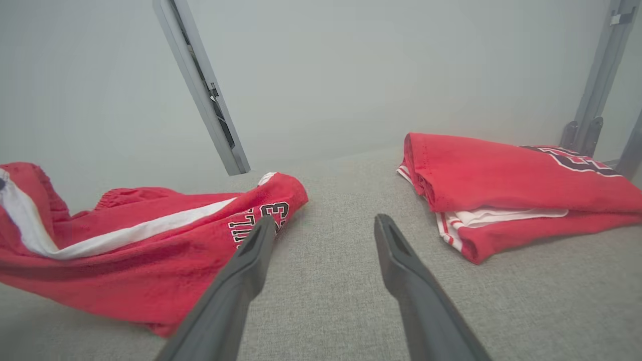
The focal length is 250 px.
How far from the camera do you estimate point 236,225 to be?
22.3 centimetres

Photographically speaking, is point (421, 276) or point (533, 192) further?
point (533, 192)

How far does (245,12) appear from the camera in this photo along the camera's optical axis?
55.3cm

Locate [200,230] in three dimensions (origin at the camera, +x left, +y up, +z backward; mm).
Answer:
(103, -26, -212)

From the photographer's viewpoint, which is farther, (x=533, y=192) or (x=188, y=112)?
(x=188, y=112)

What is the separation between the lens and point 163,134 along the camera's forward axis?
695 millimetres

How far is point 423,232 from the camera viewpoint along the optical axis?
0.761 ft

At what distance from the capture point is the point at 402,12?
549 millimetres

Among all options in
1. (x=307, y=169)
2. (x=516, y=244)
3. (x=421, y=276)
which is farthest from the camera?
(x=307, y=169)

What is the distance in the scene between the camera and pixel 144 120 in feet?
2.202

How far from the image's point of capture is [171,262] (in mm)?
202

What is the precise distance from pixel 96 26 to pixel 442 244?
0.845 meters

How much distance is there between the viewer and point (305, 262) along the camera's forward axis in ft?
0.741

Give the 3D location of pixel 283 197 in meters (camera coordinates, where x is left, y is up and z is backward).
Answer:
(0.041, 0.002, -0.265)

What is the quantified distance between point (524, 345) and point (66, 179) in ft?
3.742

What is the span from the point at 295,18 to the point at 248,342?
0.647 metres

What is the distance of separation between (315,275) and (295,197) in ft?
0.298

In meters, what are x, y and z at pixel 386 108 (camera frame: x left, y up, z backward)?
(-0.177, 0.248, -0.662)

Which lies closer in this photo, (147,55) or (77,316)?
(77,316)

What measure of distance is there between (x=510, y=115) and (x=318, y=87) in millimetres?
530

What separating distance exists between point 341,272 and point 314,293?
0.030m

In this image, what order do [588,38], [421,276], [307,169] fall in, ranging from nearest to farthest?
[421,276], [307,169], [588,38]

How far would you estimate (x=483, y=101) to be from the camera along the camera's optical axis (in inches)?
25.37
